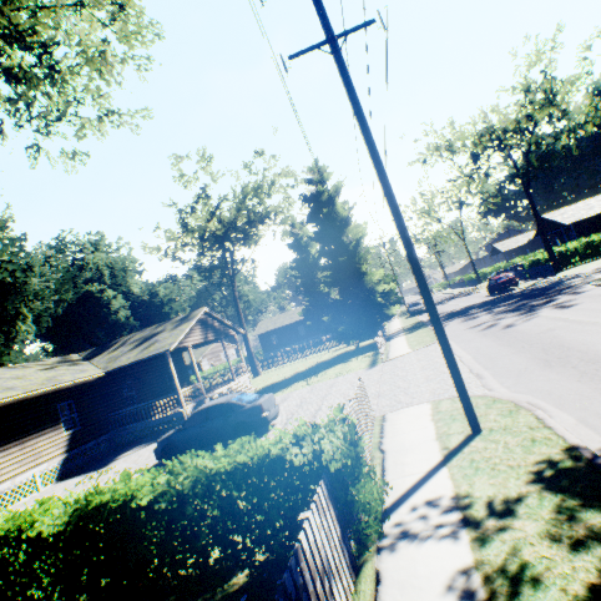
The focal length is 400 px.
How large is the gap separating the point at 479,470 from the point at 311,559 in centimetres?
369

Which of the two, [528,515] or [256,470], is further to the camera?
[256,470]

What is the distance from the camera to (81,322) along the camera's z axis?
5286 centimetres

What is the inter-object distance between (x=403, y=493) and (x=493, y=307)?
25.8 m

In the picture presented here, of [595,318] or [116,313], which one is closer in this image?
[595,318]

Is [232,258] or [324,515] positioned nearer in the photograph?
[324,515]

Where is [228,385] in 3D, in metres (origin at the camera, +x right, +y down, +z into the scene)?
(-4.99, 5.95, 28.44)

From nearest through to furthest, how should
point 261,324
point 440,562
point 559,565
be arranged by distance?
point 559,565, point 440,562, point 261,324

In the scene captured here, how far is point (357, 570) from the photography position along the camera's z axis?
5225mm

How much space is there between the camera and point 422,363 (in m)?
17.0

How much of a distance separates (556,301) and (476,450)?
60.0 feet

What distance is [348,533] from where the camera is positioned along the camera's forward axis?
17.2ft

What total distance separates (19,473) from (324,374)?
1559 cm

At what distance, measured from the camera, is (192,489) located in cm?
593

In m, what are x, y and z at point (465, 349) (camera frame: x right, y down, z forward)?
(7.07, 2.08, 16.87)

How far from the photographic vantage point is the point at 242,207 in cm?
3998

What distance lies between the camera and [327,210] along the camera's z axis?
31.1m

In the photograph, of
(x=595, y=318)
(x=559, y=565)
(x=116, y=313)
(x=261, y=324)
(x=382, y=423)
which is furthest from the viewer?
(x=261, y=324)

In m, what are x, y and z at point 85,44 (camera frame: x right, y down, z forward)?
(-5.93, -7.09, 11.00)

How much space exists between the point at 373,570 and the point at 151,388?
26.4 m

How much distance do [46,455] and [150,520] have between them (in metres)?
17.5

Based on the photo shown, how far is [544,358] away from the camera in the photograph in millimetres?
11545

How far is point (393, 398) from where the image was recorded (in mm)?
13138
